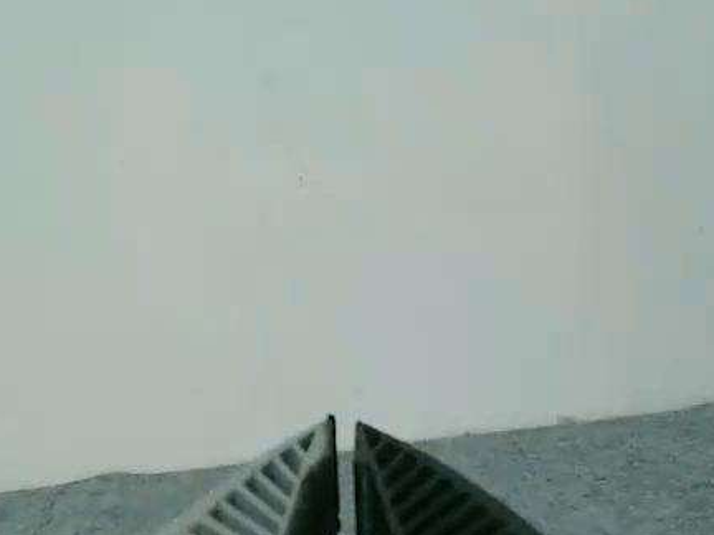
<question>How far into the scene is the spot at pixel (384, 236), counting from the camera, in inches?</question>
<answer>18.5 in</answer>
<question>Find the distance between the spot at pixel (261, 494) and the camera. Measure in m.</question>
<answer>0.104 m</answer>
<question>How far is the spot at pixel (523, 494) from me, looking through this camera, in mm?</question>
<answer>430 mm</answer>
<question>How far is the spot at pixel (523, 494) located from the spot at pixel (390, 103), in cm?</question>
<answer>24.7 cm</answer>
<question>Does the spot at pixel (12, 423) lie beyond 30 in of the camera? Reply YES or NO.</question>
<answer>NO</answer>
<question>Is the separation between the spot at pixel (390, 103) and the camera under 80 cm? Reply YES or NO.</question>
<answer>YES</answer>
